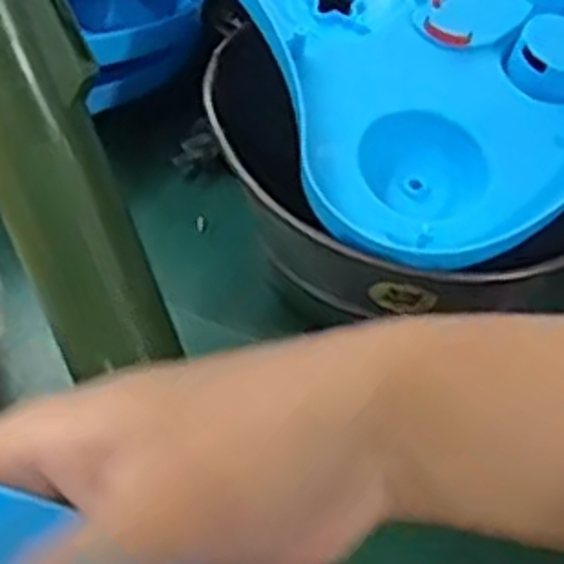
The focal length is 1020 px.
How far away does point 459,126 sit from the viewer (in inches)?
17.35

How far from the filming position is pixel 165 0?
57.2 cm

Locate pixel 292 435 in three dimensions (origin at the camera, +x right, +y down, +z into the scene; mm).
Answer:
(3, 36, 242)

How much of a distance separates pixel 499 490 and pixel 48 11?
20.6 cm

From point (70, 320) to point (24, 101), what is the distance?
0.077 metres

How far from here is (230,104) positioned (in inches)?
20.25

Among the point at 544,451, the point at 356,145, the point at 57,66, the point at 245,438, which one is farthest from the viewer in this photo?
the point at 356,145

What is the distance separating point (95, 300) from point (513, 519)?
0.157m

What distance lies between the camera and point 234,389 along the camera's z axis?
24.6cm

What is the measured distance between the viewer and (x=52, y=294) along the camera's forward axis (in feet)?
1.162

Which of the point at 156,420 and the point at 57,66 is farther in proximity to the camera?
the point at 57,66

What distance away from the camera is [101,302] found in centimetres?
35.9

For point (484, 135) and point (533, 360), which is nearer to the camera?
point (533, 360)

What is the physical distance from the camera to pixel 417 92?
446mm

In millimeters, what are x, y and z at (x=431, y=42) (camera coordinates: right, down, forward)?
(69, -109, 460)

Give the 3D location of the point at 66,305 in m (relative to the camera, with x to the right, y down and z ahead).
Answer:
(-0.075, 0.008, 0.356)

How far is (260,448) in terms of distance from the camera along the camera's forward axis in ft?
0.782

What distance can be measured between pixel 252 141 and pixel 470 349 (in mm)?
253

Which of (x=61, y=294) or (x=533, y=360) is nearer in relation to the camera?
(x=533, y=360)

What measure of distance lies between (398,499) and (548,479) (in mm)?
47

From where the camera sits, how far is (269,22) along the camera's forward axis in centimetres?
43.4

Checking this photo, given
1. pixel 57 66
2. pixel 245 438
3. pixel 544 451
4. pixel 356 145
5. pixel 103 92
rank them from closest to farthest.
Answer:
pixel 245 438 < pixel 544 451 < pixel 57 66 < pixel 356 145 < pixel 103 92

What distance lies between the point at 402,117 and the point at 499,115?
45mm
